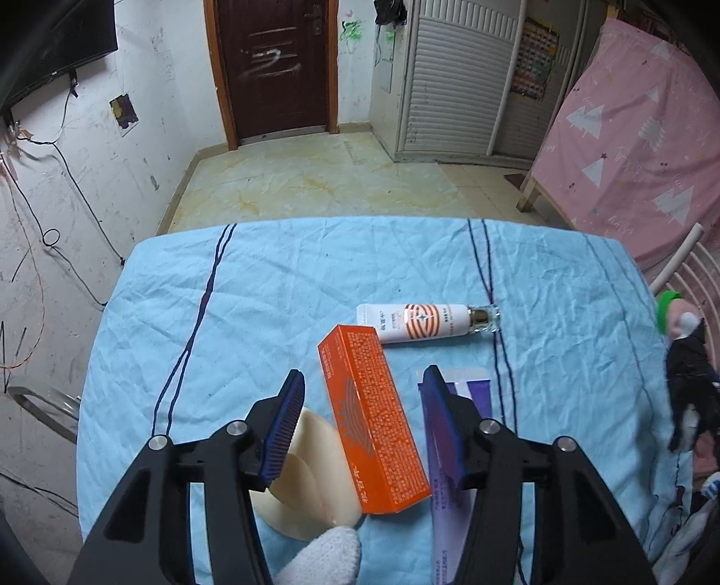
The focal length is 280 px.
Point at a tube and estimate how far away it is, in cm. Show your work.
Position in the image: (396, 323)
Opposite edges: (428, 304), (428, 338)
Apparent size = 338 - 304 = 34 px
Real size ≈ 2.1 cm
Depth = focal length * real size / apparent size = 280 * 2.1 / 34 = 17.3 cm
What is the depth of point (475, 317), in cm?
15.7
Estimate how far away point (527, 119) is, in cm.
147.5
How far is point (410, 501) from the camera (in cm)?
9.3
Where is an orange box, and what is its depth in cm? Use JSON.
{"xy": [381, 452], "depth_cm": 10.3}
